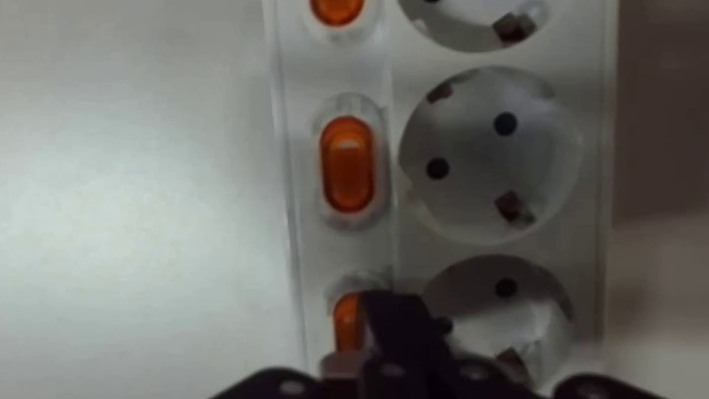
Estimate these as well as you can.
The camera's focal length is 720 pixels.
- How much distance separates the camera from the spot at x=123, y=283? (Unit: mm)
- ~217 mm
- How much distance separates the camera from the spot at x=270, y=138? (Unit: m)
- ~0.207 m
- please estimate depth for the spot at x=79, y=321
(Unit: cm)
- ~21.9 cm
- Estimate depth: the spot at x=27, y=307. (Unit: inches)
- ~8.5 in
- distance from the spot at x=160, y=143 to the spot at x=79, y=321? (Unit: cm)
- ~6.4 cm
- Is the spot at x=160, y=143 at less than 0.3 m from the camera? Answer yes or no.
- Yes
